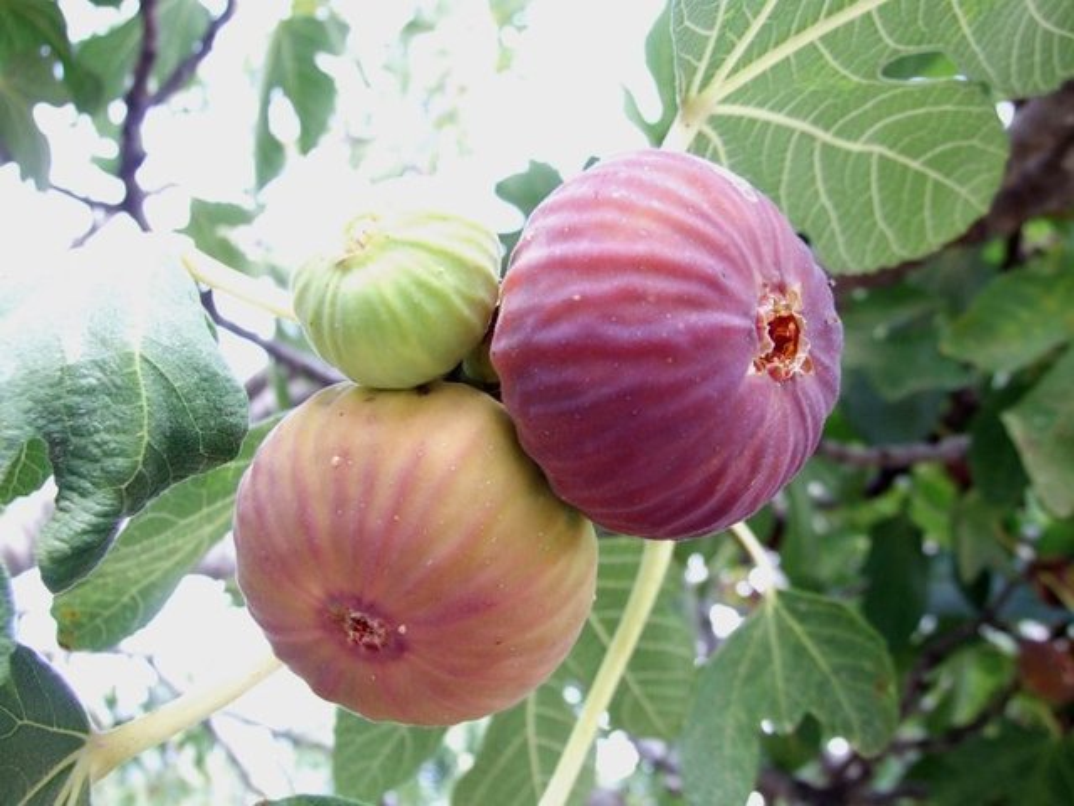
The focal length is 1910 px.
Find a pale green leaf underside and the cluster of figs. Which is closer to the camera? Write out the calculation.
Pale green leaf underside: pixel (151, 556), depth ≈ 33.2 cm
Cluster of figs: pixel (537, 462), depth ≈ 24.8 cm
Depths: 24.8 < 33.2
Closer: cluster of figs
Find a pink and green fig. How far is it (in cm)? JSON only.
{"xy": [665, 345], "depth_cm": 23.4}
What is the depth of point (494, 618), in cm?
24.5
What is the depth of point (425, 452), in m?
0.244
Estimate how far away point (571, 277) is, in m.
0.238
